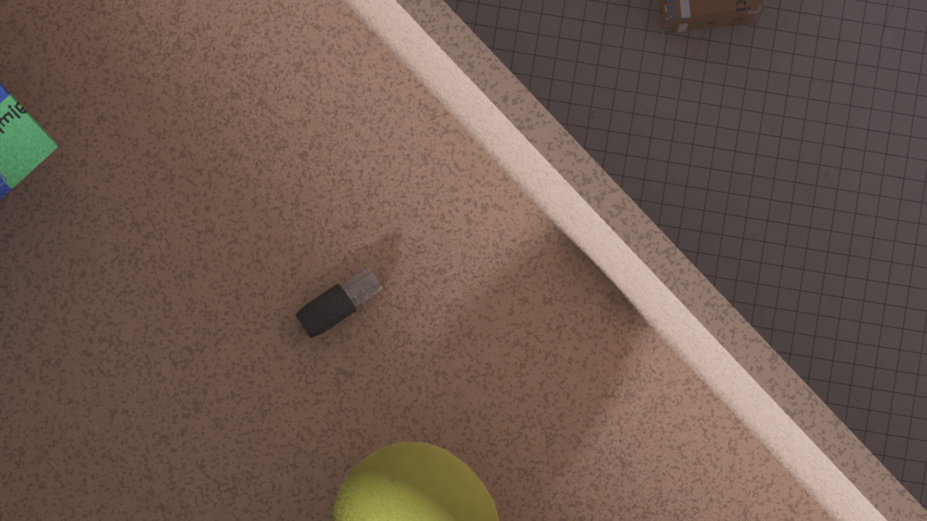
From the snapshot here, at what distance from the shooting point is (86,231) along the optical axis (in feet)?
4.984

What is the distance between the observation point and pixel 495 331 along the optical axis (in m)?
1.514

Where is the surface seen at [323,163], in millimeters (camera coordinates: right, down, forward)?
(-62, -43, 1522)

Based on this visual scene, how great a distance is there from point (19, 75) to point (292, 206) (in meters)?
0.135

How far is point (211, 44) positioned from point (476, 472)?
0.224 meters

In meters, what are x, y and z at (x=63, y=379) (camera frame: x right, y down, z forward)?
(-0.177, 0.053, 1.513)

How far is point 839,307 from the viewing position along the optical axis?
151.7 centimetres

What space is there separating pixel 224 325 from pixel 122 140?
0.095 meters

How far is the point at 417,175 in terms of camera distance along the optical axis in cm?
152.1

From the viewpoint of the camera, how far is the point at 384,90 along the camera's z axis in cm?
152.5

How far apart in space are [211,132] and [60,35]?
0.080 meters

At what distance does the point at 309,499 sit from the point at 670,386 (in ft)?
0.548

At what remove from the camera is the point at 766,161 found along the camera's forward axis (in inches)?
59.98

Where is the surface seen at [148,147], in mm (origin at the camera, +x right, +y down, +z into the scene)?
(-140, -50, 1523)

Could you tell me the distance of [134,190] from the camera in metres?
1.521

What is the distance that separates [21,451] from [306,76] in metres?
0.209

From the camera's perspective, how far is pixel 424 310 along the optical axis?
151.5 cm

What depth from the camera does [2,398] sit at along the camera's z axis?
1512mm
